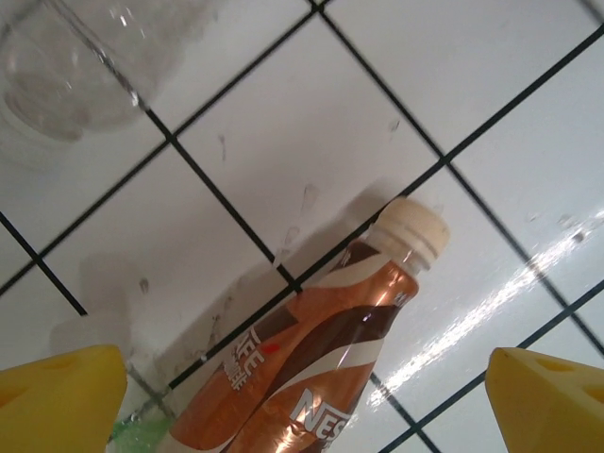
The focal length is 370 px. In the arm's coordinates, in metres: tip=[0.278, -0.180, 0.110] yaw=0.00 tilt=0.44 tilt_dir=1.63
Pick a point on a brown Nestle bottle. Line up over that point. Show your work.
Brown Nestle bottle: pixel (321, 368)
Going straight down, the gripper lands at: (309, 307)
Offset right in the image ≈ 0.005 m
Offset up in the image ≈ -0.022 m
Image right, in the arm's axes = (cos(yaw), sin(yaw)) = (cos(0.00), sin(0.00)) = (1.000, 0.000)
Image up, in the arm's axes = (-sin(yaw), cos(yaw)) = (0.000, 1.000)
Move = offset right × image right + offset up × image up = 0.005 × (1.000, 0.000) + (-0.022) × (0.000, 1.000) = (0.005, -0.022) m
Goal = tip + move = (0.278, -0.180) + (0.005, -0.022) = (0.283, -0.202) m
Length of the move = √(0.005² + (-0.022)²) = 0.023 m
Lined up already (within 0.02 m)? 0.023 ≥ 0.02, so no
